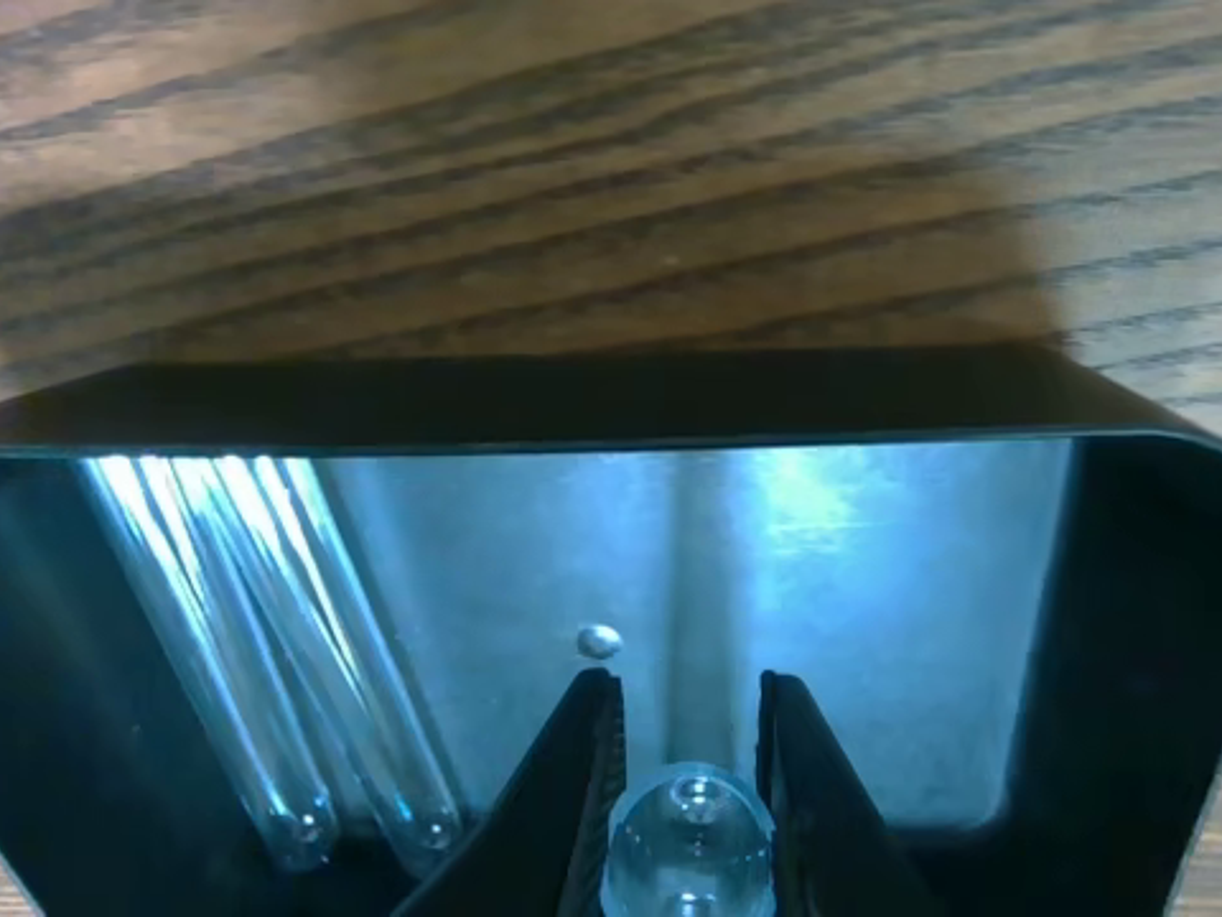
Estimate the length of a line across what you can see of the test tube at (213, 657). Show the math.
Real size ≈ 1.9 cm
Edge pixels: (177, 673), (266, 635)
Apparent size = √((266 - 177)² + (673 - 635)²) = 97 px
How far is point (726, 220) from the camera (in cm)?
11.9
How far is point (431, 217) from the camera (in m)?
0.121
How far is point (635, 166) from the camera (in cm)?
11.6
